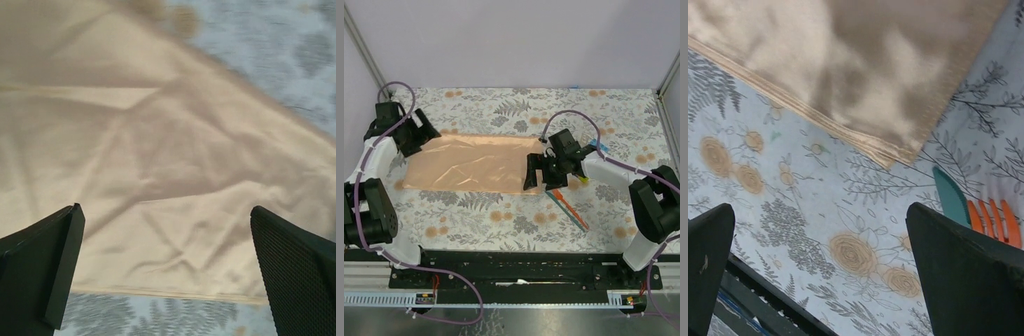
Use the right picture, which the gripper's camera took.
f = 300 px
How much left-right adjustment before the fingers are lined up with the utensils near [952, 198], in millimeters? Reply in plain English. To be in line with the utensils near [952, 198], the fingertips should slide 74 mm to the right.
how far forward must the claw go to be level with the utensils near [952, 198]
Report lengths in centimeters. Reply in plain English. Counting only the direction the gripper points, the utensils near [952, 198] is ahead of the jaw tips by 1.5 cm.
